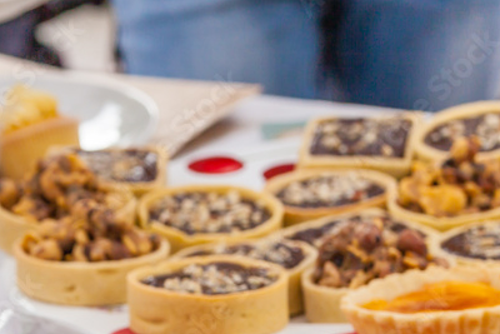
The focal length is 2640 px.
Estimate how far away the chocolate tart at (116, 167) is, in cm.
145.0
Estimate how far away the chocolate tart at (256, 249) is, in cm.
131.5
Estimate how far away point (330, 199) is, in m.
1.420
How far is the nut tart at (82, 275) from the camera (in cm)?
129.4
